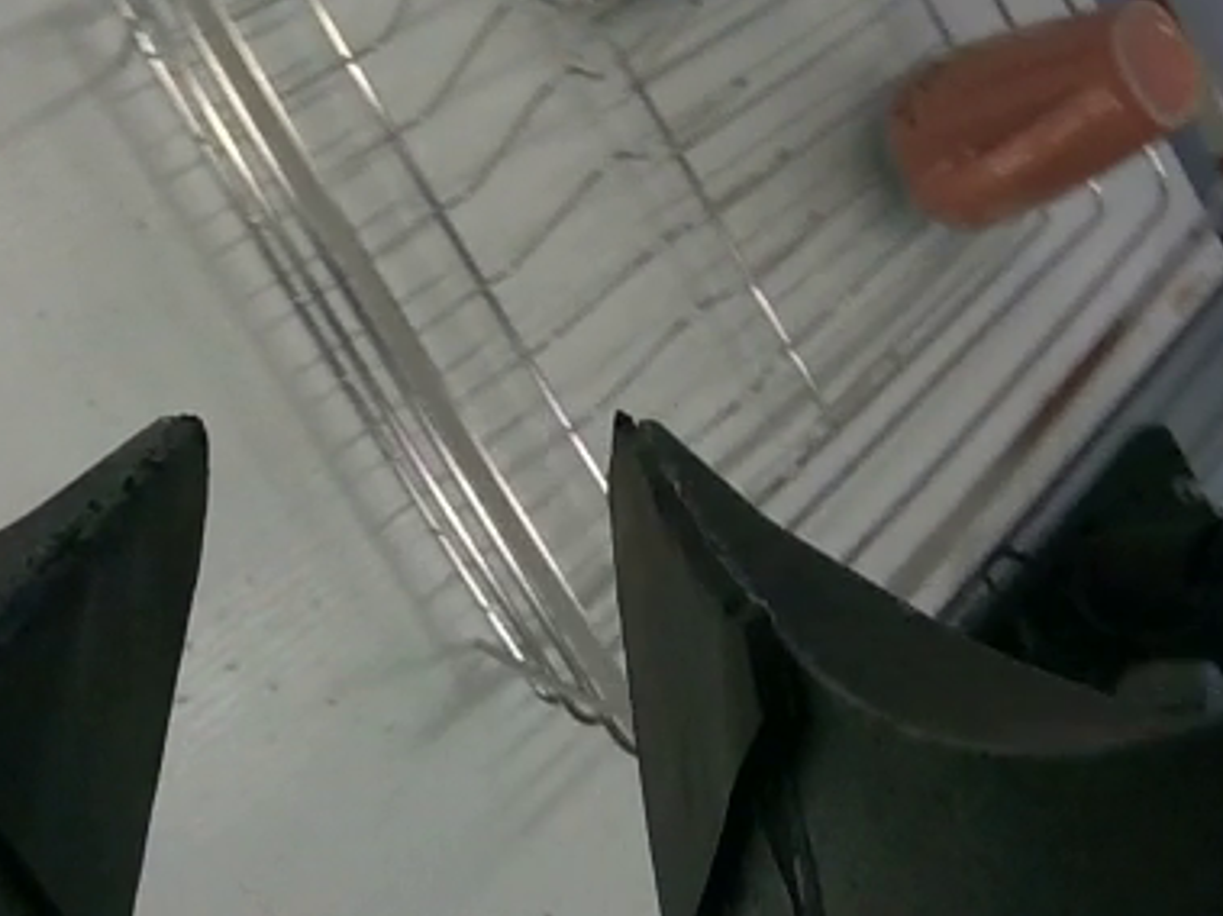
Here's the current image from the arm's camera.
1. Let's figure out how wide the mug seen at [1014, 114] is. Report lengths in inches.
2.7 inches
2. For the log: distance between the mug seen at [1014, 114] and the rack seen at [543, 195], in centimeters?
19.5 centimeters
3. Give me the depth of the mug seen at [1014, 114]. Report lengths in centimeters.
50.7 centimeters
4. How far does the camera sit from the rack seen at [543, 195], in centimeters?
49.4 centimeters
